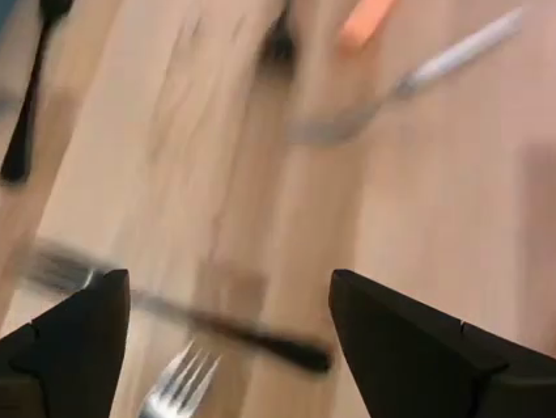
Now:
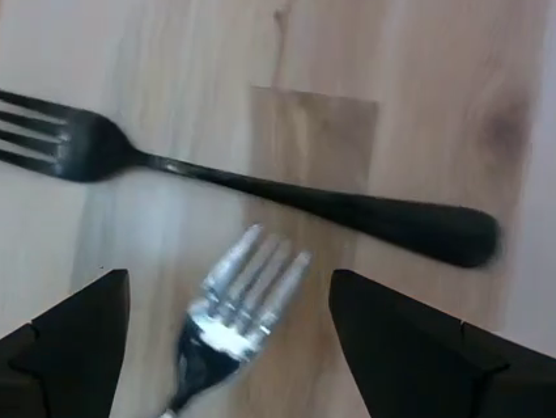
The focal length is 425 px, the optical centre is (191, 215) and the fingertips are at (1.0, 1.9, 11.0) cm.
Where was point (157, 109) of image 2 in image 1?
[142, 263]
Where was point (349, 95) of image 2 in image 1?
[252, 270]
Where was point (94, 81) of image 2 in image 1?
[106, 241]
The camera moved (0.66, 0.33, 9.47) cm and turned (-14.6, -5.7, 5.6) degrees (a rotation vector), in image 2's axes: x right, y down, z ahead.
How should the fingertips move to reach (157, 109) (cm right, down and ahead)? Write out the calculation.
Same point in image 1: (142, 263)
Lens distortion: small
With the camera's turn undone = (142, 263) rotated by (14.6, 5.7, -5.6) degrees = (184, 157)
Shift in y = 157 − 109 = 48 px
Pixels from centre = 157 − 215 = -58 px
Depth = (focal length × move down − pixels from centre × move ahead) / shift = (425 × 0.33 − (-58) × 9.47) / 48 = (140.25 − (-549.26)) / 48 = 689.51 / 48 = 14.4 cm
Right of the camera = (x − centre x) × depth / focal length = (157 − 191) × 14.4 / 425 = -1.2 cm
Down from the camera = (y − centre y) × depth / focal length = (109 − 215) × 14.4 / 425 = -3.6 cm
Offset = (right, down, depth) − fingertips = (-1.2, -3.6, 14.4) − (1.0, 1.9, 11.0) = (-2.2, -5.5, 3.4) cm
Between the fingers? no
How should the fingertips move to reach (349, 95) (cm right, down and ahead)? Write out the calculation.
Same point in image 1: (252, 270)
Lens distortion: small
With the camera's turn undone = (252, 270) rotated by (14.6, 5.7, -5.6) degrees = (296, 153)
Shift in y = 153 − 95 = 58 px
Pixels from centre = 153 − 215 = -62 px
Depth = (focal length × move down − pixels from centre × move ahead) / shift = (425 × 0.33 − (-62) × 9.47) / 58 = (140.25 − (-587.14)) / 58 = 727.39 / 58 = 12.5 cm
Right of the camera = (x − centre x) × depth / focal length = (349 − 191) × 12.5 / 425 = 4.6 cm
Down from the camera = (y − centre y) × depth / focal length = (95 − 215) × 12.5 / 425 = -3.5 cm
Offset = (right, down, depth) − fingertips = (4.6, -3.5, 12.5) − (1.0, 1.9, 11.0) = (3.6, -5.4, 1.5) cm
Between the fingers? no
